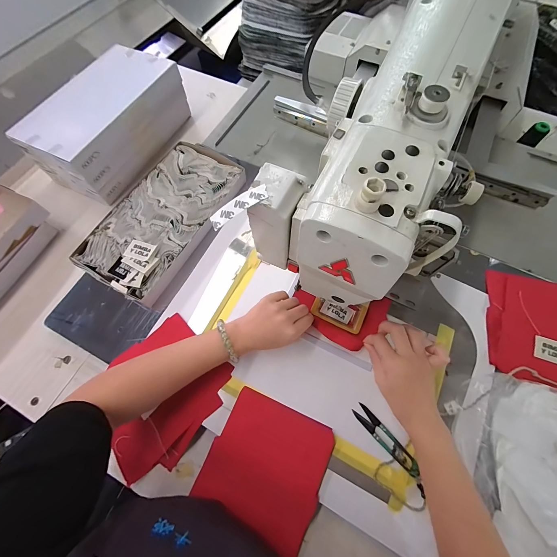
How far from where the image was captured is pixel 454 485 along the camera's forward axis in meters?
0.305

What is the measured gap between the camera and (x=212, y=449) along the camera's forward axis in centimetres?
38.8

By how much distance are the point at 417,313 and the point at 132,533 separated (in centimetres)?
44.0

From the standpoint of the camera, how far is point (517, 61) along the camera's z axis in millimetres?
522

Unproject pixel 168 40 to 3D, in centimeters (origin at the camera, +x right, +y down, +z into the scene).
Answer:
(-74.2, -161.8, 176.2)

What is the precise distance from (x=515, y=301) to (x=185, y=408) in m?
0.553

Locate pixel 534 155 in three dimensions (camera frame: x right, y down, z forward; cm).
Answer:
(55.6, -26.9, 57.2)

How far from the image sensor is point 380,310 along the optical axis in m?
0.440

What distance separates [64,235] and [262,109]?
0.526 m

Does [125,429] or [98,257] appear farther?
[98,257]

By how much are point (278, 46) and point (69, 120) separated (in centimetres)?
60.9

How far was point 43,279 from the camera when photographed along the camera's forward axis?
49.3 cm

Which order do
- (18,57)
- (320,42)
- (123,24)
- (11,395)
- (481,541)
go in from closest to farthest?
(481,541) < (11,395) < (320,42) < (18,57) < (123,24)

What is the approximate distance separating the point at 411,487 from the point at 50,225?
733 mm

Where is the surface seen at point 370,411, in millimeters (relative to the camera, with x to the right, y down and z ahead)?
(133, 191, 394)

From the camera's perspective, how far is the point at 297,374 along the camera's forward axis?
1.364 feet

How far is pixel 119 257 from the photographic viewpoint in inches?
17.60

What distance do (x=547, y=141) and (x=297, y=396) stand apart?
3.060ft

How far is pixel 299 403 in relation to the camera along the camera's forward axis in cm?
40.4

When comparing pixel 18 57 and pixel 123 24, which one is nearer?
pixel 18 57

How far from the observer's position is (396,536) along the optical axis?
348 mm

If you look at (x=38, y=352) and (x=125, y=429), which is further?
(x=38, y=352)

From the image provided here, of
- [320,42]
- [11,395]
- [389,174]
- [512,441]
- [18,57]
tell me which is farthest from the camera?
[18,57]
